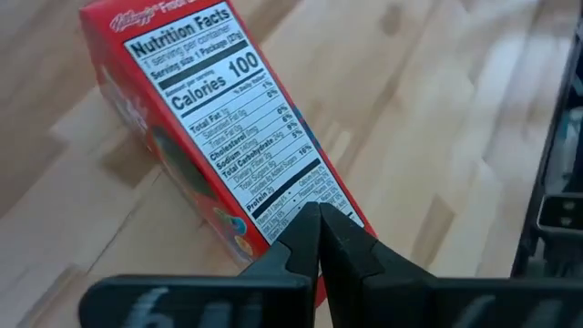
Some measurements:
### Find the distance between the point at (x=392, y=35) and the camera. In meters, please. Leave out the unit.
0.208

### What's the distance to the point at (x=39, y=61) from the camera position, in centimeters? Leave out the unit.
12.1

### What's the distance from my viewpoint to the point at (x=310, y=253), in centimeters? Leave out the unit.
6.7

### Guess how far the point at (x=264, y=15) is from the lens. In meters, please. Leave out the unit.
0.166

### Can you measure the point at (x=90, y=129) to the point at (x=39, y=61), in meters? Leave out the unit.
0.033

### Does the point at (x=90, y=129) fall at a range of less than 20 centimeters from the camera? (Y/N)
Y

